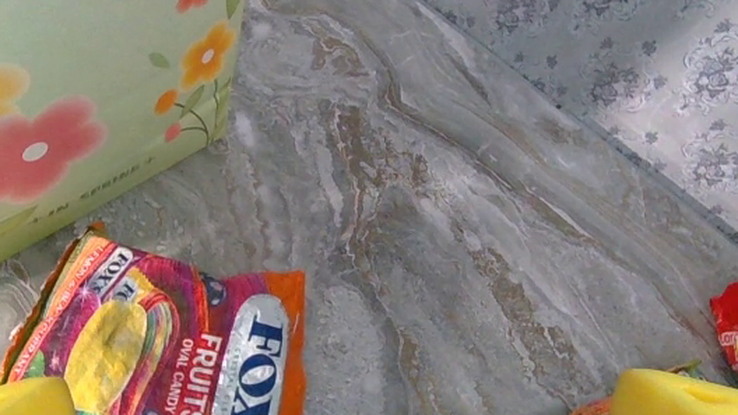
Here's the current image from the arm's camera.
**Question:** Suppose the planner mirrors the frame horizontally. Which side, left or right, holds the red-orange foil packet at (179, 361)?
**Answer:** Right

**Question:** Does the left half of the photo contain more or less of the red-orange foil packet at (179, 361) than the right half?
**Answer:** More

